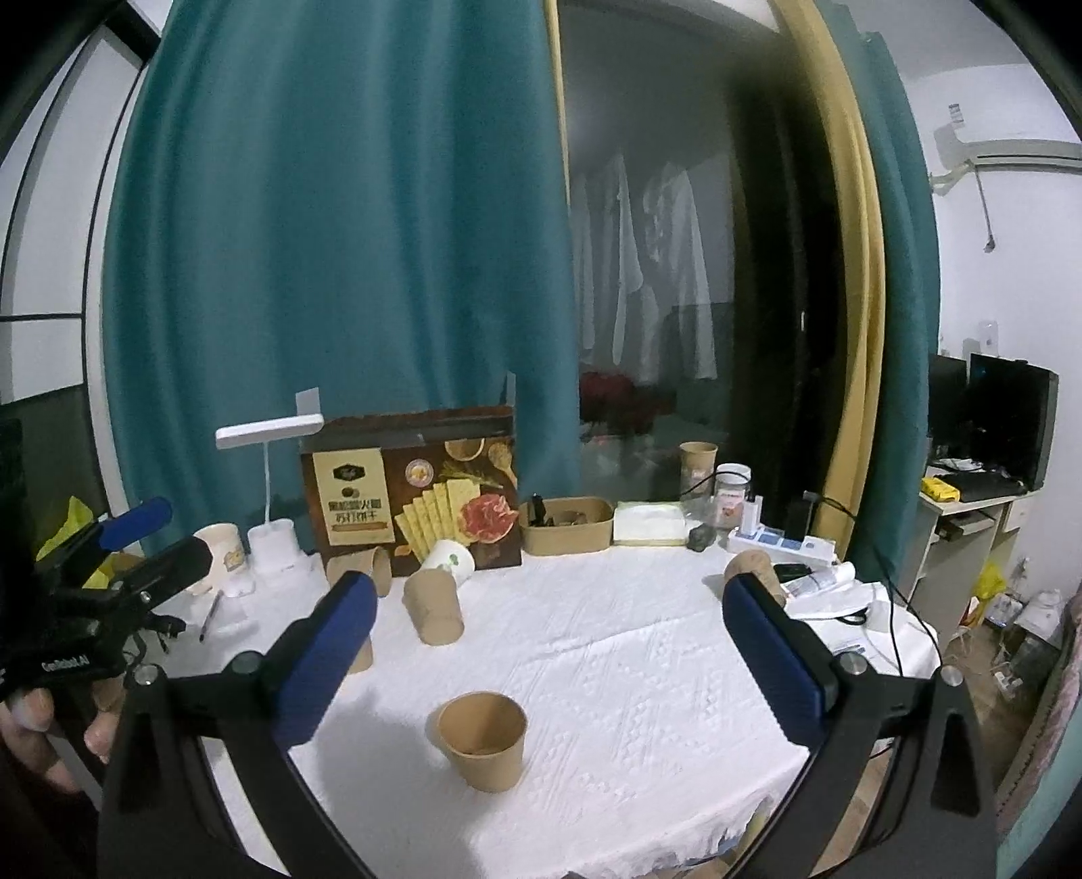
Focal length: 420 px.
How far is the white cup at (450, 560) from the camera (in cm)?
62.1
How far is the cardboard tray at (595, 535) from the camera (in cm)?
69.2
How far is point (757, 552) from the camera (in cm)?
50.4
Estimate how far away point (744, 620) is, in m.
0.091
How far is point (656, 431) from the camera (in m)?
1.422
